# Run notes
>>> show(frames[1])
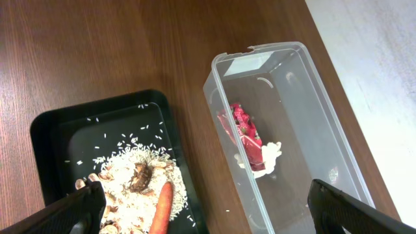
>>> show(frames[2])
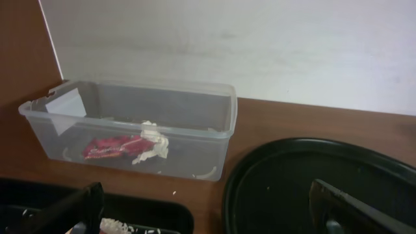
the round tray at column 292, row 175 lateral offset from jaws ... Right by 14 centimetres.
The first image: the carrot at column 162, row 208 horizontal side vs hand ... Left.
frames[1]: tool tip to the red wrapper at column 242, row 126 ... 31 centimetres.
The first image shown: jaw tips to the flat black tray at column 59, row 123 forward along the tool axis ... 21 centimetres.
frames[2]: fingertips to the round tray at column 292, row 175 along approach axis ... 20 centimetres.
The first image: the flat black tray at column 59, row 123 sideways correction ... Left by 23 centimetres.
